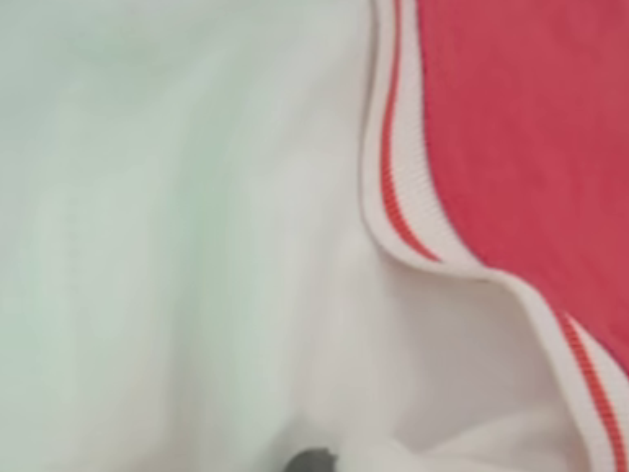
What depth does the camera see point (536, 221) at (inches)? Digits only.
7.3
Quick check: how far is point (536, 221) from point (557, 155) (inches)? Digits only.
0.8
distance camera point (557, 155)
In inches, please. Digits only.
7.8
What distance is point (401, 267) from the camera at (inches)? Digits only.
5.9
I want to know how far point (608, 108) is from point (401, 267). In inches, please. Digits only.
3.8
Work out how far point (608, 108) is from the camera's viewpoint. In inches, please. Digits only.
8.4
